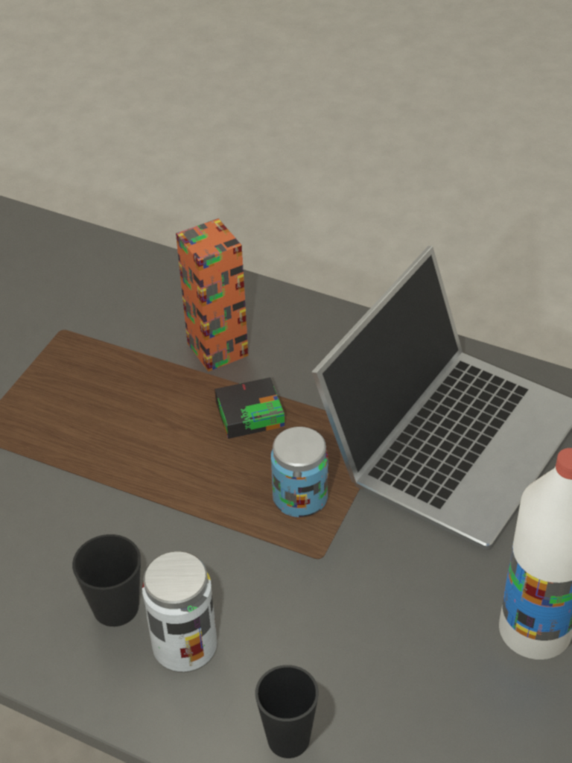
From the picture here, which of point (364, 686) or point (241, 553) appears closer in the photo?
point (364, 686)

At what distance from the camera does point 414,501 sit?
5.305 feet

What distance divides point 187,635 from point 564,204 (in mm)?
2238

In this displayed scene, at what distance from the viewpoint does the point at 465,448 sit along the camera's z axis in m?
1.68

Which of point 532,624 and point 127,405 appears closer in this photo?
point 532,624

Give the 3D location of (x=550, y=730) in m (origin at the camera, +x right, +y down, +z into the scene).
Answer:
(0.301, 0.398, 1.393)

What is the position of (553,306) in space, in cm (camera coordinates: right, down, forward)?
(66.1, -18.5, 302.0)

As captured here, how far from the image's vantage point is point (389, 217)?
10.783ft

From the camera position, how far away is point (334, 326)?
1884 mm

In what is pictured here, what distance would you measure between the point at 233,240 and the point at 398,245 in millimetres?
1558

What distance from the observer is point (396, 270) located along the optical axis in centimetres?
313.0

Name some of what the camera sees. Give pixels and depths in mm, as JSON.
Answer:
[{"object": "box", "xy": [249, 407], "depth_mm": 1722}]

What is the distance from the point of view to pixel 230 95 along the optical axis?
12.263ft

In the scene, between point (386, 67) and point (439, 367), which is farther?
point (386, 67)

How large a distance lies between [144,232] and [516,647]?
2.05 metres

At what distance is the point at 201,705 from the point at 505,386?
2.137 feet

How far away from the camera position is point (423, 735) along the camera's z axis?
1.39 metres

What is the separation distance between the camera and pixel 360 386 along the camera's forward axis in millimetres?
1624
